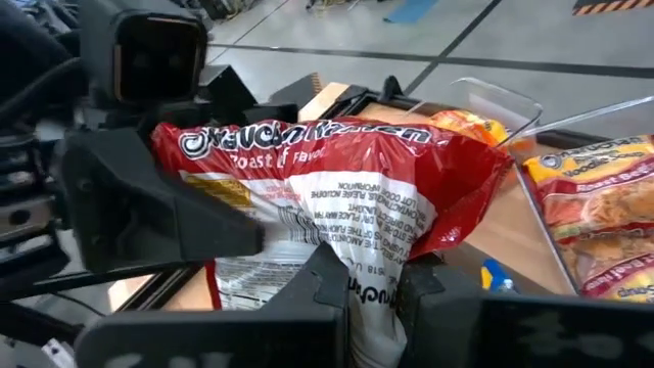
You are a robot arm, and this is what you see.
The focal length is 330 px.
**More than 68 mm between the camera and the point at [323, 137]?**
yes

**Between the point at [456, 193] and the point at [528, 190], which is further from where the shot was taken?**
the point at [528, 190]

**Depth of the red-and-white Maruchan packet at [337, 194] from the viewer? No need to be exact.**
91 mm

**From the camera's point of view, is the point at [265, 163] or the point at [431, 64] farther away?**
the point at [431, 64]

